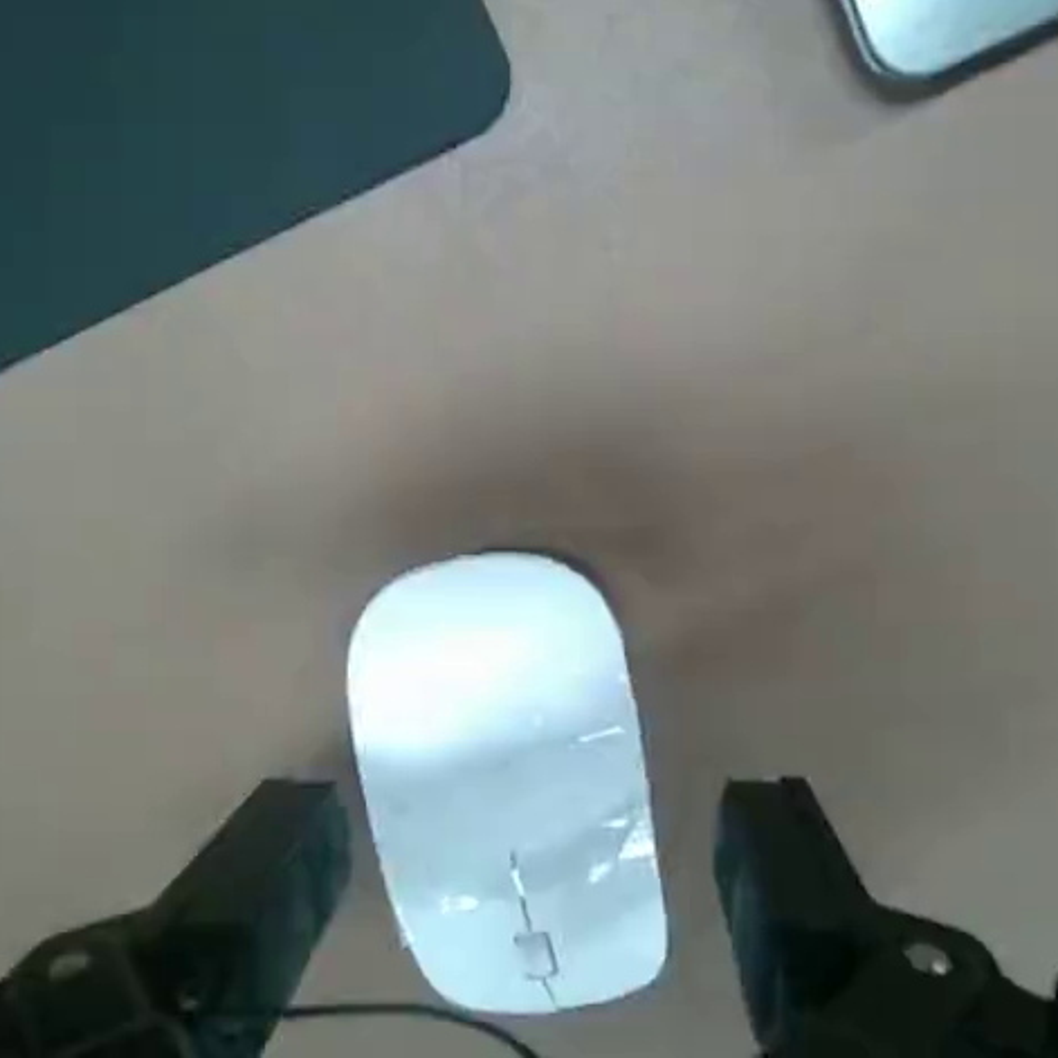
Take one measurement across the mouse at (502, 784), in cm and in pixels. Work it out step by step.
Physical size ≈ 5.8 cm
Edge pixels: (366, 810), (642, 758)
Size in the image = sqrt((642 - 366)^2 + (810 - 758)^2) = 281 px
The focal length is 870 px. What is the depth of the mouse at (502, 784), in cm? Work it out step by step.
Distance = focal length * physical size / size in the image = 870 * 5.8 / 281 = 18.0 cm
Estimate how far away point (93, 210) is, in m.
0.169
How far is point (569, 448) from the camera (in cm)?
17.9
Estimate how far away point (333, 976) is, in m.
0.213
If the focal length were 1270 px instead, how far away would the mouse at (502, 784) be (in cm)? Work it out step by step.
Distance = focal length * physical size / size in the image = 1270 * 5.8 / 281 = 26.2 cm
